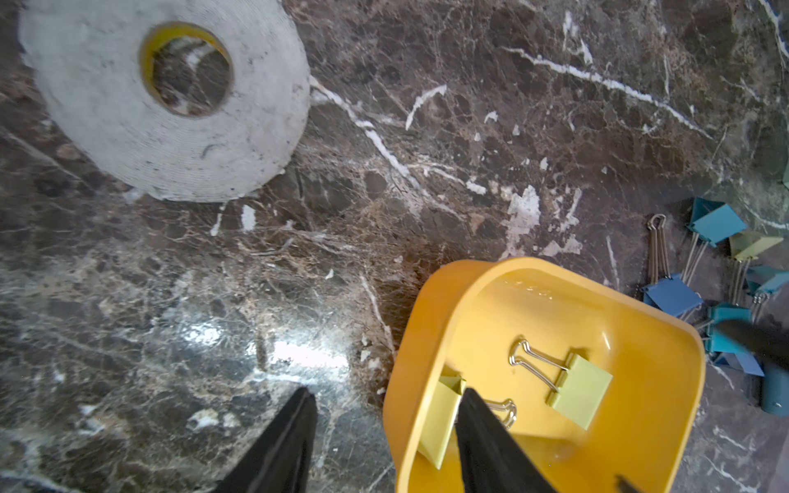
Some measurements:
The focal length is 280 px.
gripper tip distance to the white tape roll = 142 mm
